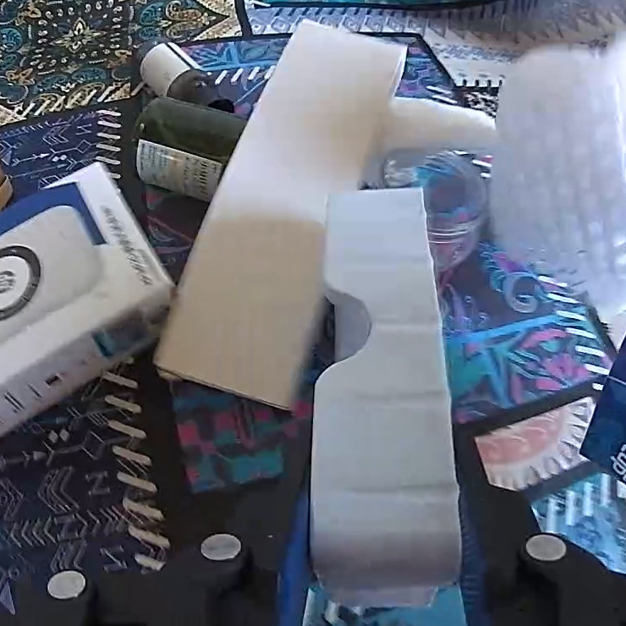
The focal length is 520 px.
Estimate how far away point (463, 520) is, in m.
0.09
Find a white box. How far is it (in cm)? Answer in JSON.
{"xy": [38, 299], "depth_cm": 15.1}
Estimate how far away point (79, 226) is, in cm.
16.8
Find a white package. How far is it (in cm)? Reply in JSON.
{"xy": [381, 474], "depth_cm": 9.9}
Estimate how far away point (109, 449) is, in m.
0.16
